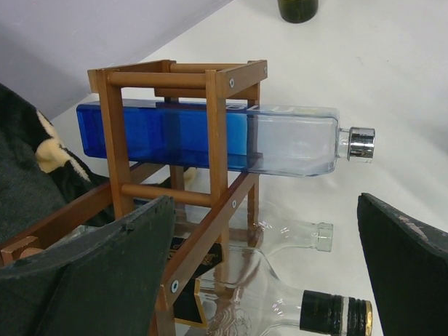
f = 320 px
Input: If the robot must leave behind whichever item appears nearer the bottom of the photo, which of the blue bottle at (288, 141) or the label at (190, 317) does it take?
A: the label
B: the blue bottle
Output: B: the blue bottle
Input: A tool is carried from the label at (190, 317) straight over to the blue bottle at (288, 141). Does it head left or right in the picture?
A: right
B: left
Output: A: right
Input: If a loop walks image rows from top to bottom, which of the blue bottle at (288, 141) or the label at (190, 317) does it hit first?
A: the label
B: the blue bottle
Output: B: the blue bottle
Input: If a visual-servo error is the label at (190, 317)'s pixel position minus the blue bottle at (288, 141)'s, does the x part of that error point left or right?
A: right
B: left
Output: B: left
